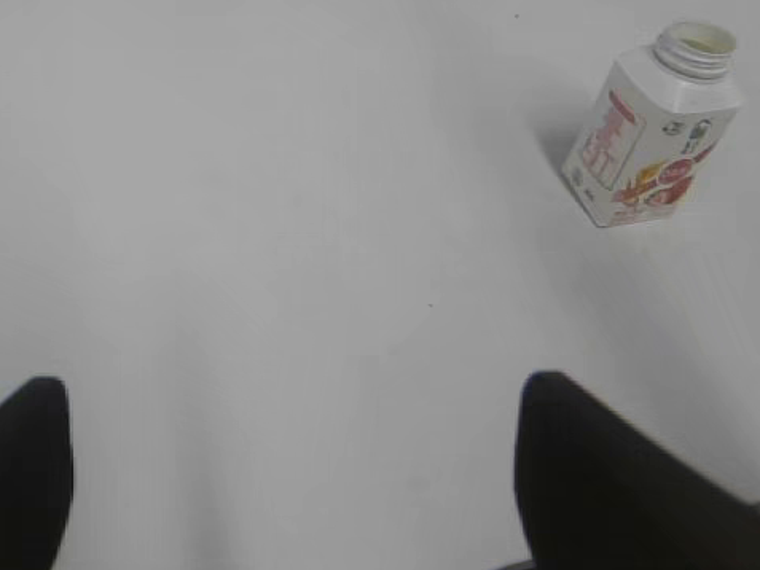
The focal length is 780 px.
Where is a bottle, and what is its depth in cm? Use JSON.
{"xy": [647, 128], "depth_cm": 42.2}
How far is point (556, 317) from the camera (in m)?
0.422
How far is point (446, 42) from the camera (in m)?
0.585
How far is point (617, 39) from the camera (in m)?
0.600
